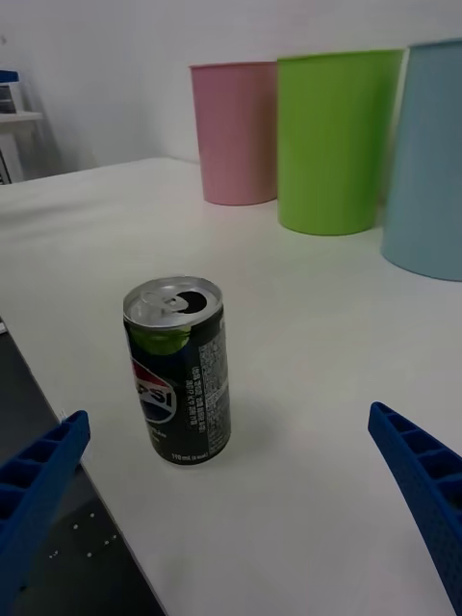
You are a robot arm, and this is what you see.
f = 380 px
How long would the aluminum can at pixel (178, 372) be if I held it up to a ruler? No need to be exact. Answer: It comes to about 0.11 m.
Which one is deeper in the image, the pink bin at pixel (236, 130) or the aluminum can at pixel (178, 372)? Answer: The pink bin is further.
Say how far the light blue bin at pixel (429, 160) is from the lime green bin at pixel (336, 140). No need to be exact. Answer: The distance is about 0.14 m.
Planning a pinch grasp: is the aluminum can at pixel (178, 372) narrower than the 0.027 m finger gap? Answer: no
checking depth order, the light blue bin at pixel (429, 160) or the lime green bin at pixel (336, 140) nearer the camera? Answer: The light blue bin sits closer.
